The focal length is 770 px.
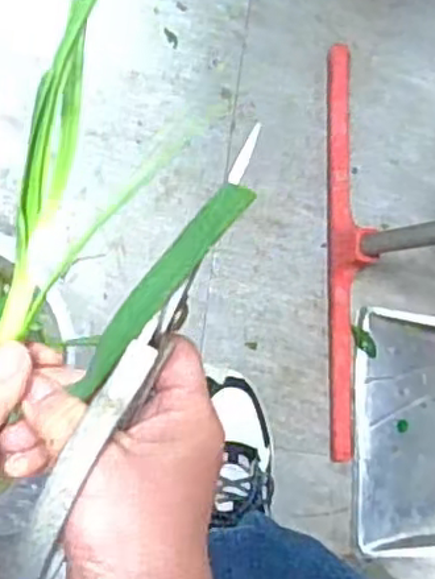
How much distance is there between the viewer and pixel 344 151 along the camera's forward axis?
846 millimetres

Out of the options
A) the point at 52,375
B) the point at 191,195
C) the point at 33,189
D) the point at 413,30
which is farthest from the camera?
the point at 413,30

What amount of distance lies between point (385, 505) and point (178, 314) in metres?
0.63

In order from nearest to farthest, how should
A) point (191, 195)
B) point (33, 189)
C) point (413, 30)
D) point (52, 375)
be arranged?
1. point (33, 189)
2. point (52, 375)
3. point (191, 195)
4. point (413, 30)

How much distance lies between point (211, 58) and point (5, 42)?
220mm

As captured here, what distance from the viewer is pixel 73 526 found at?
0.27 meters

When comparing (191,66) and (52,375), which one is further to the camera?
(191,66)

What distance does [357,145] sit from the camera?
89.0 centimetres

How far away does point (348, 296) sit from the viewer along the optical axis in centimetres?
82.8

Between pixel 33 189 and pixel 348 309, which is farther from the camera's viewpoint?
pixel 348 309

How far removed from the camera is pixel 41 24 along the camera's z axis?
2.590 ft

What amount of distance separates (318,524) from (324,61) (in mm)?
503

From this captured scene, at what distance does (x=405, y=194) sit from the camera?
0.89m

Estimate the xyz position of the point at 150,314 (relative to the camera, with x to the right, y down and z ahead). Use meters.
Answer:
(-0.026, 0.010, 0.295)

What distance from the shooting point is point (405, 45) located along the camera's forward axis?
900 millimetres

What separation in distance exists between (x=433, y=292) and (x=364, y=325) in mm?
90

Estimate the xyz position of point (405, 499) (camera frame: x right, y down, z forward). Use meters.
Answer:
(0.203, 0.228, 0.863)

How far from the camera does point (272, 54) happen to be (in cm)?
85.9

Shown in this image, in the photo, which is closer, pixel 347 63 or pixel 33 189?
pixel 33 189

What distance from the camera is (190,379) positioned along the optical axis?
1.045 ft

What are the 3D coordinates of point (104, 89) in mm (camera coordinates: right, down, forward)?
(-120, -213, 816)

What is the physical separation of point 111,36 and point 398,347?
462 mm
